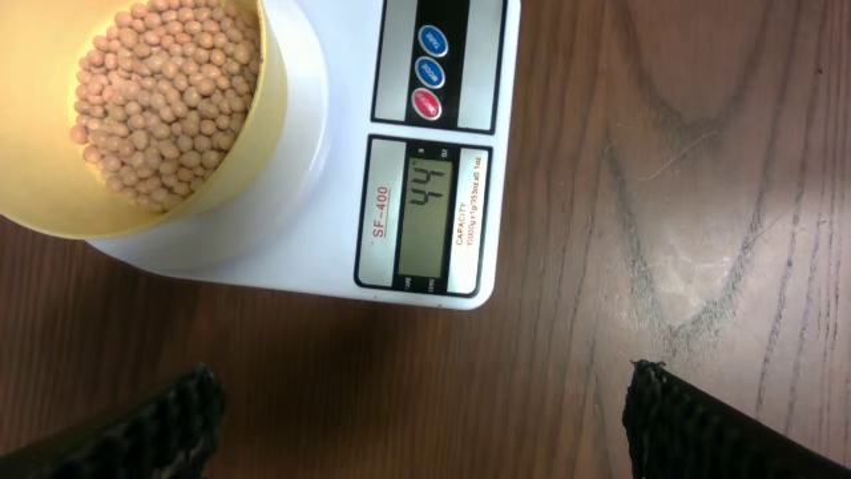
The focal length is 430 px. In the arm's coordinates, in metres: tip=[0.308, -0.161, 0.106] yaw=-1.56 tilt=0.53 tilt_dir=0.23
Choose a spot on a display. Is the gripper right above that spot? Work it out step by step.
Display: pixel (430, 172)
Spot straight below the gripper: (455, 324)
Offset right in the image ≈ -0.010 m
Offset up in the image ≈ 0.070 m
Image right, in the arm's axes = (cos(yaw), sin(yaw)) = (cos(-1.56), sin(-1.56)) = (0.011, -1.000)
Image up, in the arm's axes = (-sin(yaw), cos(yaw)) = (1.000, 0.011)
Move = offset right · image right + offset up · image up = -0.010 · (0.011, -1.000) + 0.070 · (1.000, 0.011) = (0.070, 0.011) m
Goal = tip + move = (0.308, -0.161) + (0.070, 0.011) = (0.378, -0.150) m
Distance to move = √(0.070² + 0.011²) = 0.071 m
Lined up (within 0.02 m)? 0.071 ≥ 0.02, so no
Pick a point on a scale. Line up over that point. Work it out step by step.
Scale: pixel (362, 221)
Spot straight below the gripper: (455, 324)
Offset right in the image ≈ -0.040 m
Offset up in the image ≈ 0.047 m
Image right, in the arm's axes = (cos(yaw), sin(yaw)) = (cos(-1.56), sin(-1.56)) = (0.011, -1.000)
Image up, in the arm's axes = (-sin(yaw), cos(yaw)) = (1.000, 0.011)
Move = offset right · image right + offset up · image up = -0.040 · (0.011, -1.000) + 0.047 · (1.000, 0.011) = (0.047, 0.041) m
Goal = tip + move = (0.308, -0.161) + (0.047, 0.041) = (0.355, -0.120) m
Distance to move = √(0.047² + 0.041²) = 0.062 m
Lined up to begin with (within 0.02 m)? 0.062 ≥ 0.02, so no
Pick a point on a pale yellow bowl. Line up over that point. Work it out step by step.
Pale yellow bowl: pixel (57, 200)
Spot straight below the gripper: (455, 324)
Offset right in the image ≈ -0.141 m
Offset up in the image ≈ 0.051 m
Image right, in the arm's axes = (cos(yaw), sin(yaw)) = (cos(-1.56), sin(-1.56)) = (0.011, -1.000)
Image up, in the arm's axes = (-sin(yaw), cos(yaw)) = (1.000, 0.011)
Move = offset right · image right + offset up · image up = -0.141 · (0.011, -1.000) + 0.051 · (1.000, 0.011) = (0.049, 0.142) m
Goal = tip + move = (0.308, -0.161) + (0.049, 0.142) = (0.357, -0.019) m
Distance to move = √(0.049² + 0.142²) = 0.150 m
Lined up to begin with (within 0.02 m)? 0.150 ≥ 0.02, so no
